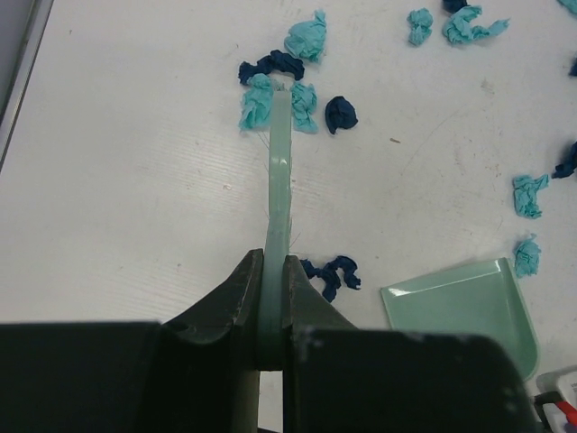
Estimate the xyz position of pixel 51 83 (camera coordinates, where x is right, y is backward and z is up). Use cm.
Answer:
(-24.5, -36.6, 14.3)

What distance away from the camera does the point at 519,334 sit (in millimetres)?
408

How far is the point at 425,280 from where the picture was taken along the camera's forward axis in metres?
0.399

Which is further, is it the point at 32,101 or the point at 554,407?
the point at 32,101

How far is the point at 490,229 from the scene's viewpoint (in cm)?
40.7

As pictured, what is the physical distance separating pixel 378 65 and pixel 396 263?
0.734ft

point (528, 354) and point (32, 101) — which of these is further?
point (528, 354)

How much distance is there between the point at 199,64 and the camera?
379 mm

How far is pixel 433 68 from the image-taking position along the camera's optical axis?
0.402 m

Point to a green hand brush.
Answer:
(280, 172)

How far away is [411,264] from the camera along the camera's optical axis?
0.398 meters

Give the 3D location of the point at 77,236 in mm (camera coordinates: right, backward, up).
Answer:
(-219, -368, -17)

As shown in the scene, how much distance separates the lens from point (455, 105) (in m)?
0.404

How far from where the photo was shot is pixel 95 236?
0.369 metres

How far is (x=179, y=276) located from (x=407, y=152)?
28.5cm

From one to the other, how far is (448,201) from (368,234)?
10.2 centimetres

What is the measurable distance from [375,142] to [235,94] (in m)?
0.162

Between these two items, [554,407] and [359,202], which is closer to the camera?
[554,407]
